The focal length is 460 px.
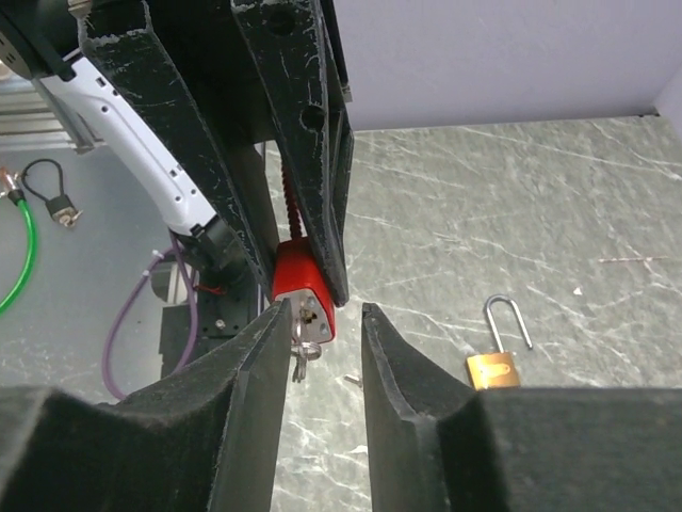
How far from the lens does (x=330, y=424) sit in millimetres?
552

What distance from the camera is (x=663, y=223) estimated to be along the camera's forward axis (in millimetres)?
694

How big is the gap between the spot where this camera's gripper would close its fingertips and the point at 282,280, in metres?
0.032

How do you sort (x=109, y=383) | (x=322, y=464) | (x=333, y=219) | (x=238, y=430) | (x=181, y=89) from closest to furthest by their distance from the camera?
(x=238, y=430) → (x=181, y=89) → (x=333, y=219) → (x=322, y=464) → (x=109, y=383)

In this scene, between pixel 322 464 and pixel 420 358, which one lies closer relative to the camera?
pixel 420 358

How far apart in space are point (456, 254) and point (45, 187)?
646 mm

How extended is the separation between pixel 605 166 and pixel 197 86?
777mm

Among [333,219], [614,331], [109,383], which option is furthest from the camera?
[614,331]

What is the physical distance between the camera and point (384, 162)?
0.756m

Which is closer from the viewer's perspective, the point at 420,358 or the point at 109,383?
the point at 420,358

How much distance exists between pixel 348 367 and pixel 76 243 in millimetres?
438

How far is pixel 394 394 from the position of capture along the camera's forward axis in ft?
0.248

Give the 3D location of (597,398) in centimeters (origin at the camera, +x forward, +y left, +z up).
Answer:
(3.3, -1.8, -1.0)

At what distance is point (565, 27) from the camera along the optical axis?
0.688 m

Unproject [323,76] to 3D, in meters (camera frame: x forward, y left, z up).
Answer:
(0.138, 0.005, 0.054)

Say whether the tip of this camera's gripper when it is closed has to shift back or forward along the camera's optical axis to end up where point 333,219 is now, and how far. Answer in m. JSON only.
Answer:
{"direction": "forward", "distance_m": 0.028}

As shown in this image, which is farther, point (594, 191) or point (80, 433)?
point (594, 191)

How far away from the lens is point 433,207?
2.330 ft

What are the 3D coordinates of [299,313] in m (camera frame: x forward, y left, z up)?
(0.173, 0.015, -0.021)

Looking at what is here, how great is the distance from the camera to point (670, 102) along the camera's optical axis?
79.8cm

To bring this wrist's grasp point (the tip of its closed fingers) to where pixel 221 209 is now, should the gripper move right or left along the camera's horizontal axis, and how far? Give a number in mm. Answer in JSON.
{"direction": "left", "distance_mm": 38}

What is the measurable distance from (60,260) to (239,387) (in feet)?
2.282

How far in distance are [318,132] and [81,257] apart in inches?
24.82

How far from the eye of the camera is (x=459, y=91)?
30.46 inches

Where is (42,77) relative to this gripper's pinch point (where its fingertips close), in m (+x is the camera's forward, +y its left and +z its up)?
(0.237, 0.247, 0.169)

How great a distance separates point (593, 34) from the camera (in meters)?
0.701

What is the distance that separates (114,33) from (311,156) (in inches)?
2.59
